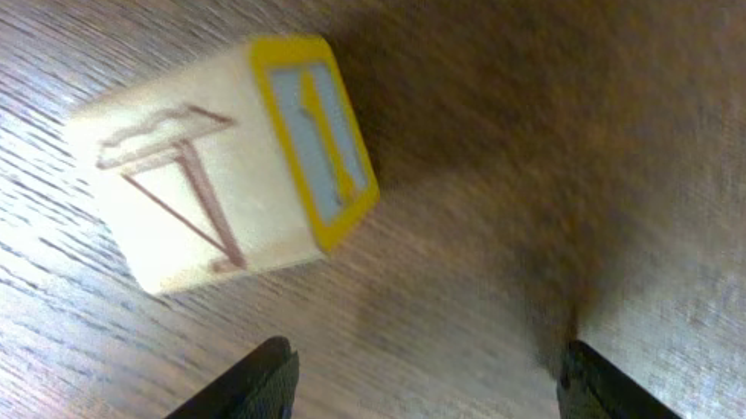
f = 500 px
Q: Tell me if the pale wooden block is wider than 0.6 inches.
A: yes
